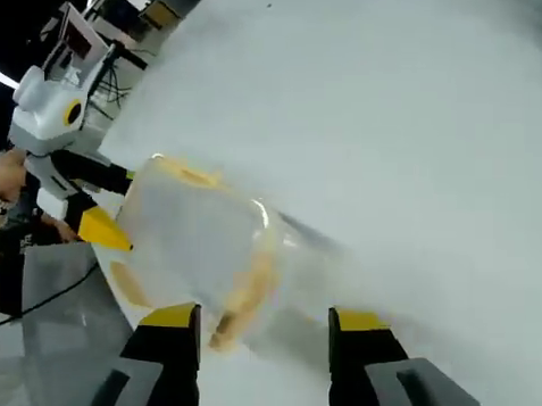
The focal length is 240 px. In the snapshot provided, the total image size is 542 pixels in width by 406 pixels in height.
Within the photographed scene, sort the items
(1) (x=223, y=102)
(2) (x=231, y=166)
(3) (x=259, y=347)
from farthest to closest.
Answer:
(1) (x=223, y=102), (2) (x=231, y=166), (3) (x=259, y=347)

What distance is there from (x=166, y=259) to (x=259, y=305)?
0.435 feet

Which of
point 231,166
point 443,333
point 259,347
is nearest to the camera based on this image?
point 443,333

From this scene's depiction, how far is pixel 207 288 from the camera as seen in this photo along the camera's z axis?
0.222 m

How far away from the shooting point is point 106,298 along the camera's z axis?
1.096 feet

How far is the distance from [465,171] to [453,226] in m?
0.044

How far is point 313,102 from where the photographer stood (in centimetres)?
22.7

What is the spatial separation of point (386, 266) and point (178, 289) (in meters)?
0.209

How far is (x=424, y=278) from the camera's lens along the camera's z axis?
0.135 m

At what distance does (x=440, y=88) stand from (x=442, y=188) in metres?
0.098

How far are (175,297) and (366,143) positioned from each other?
24.6 centimetres

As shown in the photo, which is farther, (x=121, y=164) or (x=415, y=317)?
(x=121, y=164)

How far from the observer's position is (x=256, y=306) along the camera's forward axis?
19.2 centimetres

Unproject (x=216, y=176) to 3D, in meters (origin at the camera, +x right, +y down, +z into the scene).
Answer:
(-0.061, -0.029, 0.263)

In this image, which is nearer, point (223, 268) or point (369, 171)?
point (369, 171)

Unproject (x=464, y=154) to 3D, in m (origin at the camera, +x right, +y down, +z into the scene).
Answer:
(0.151, -0.037, 0.139)

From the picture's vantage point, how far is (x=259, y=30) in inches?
13.04

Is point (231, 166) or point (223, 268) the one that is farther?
point (231, 166)

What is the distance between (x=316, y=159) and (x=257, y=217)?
0.074 m

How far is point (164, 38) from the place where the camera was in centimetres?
336.2

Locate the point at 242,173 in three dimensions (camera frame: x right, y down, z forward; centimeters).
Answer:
(-2.9, -3.0, 24.4)

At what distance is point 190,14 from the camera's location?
0.634 m

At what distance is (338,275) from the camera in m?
0.167
